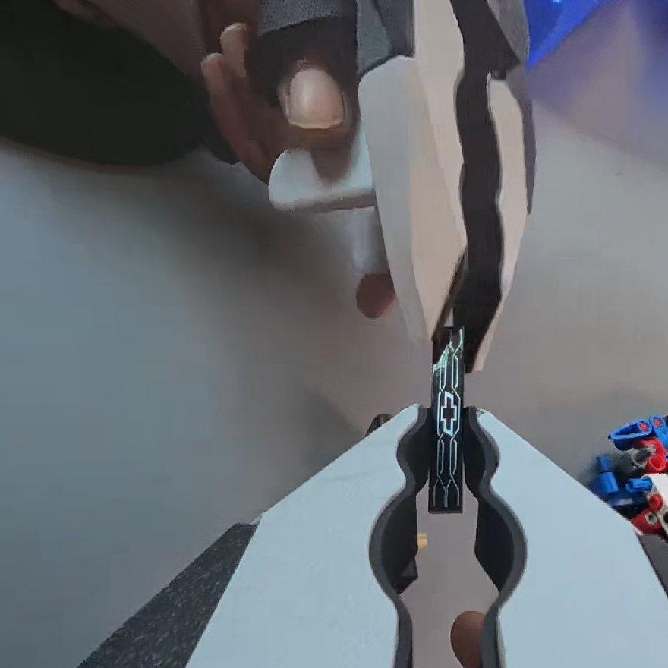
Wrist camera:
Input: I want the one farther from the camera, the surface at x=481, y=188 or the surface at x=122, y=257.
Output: The surface at x=122, y=257.
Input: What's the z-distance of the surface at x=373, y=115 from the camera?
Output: Approximately 16.1 cm.
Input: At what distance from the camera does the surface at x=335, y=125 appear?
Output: Approximately 18.0 cm.
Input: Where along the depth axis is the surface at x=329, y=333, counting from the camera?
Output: Approximately 25.2 cm.
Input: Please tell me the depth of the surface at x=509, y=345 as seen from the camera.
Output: Approximately 26.8 cm.
